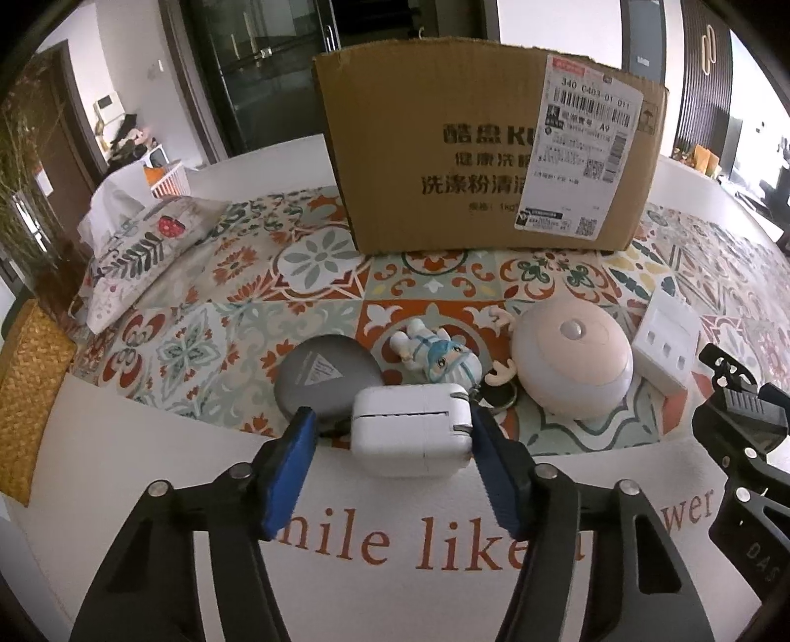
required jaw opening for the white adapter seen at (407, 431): 4.3 centimeters
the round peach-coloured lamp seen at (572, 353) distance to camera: 12.5 centimeters
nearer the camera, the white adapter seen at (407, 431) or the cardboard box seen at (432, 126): The white adapter
